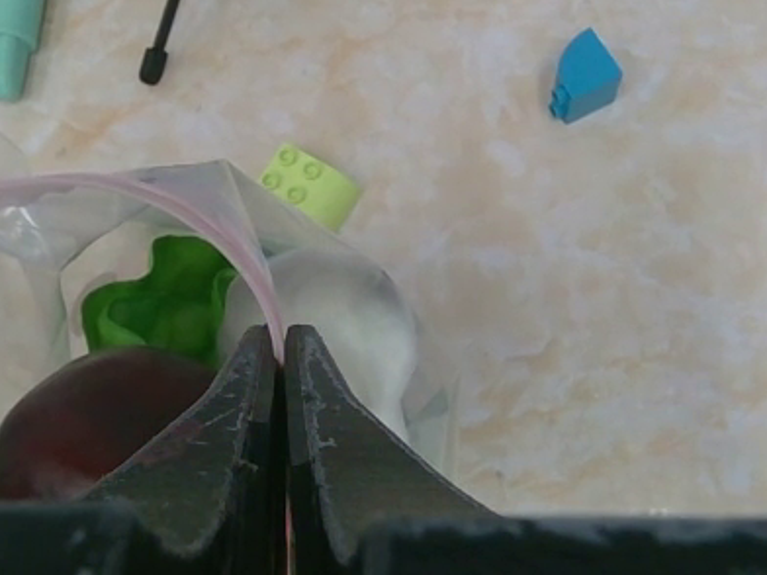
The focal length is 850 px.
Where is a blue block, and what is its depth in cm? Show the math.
Position in the image: (589, 73)
Edges: (553, 98), (610, 57)
Size in pixels = sqrt((610 - 553)^2 + (98 - 57)^2) = 70 px
Physical size: about 3.5 cm
Distance = focal length * physical size / size in pixels = 850 * 3.5 / 70 = 42.5 cm
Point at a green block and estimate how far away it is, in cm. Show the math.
Position in the image: (314, 188)
Edges: (272, 160), (350, 212)
Size in pixels = sqrt((350 - 272)^2 + (212 - 160)^2) = 94 px
Physical size: about 5.1 cm
Distance = focal length * physical size / size in pixels = 850 * 5.1 / 94 = 46.1 cm
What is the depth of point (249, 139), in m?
0.486
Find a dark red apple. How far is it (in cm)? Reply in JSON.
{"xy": [89, 415], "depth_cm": 19.5}
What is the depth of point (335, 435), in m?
0.095
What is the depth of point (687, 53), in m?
0.456
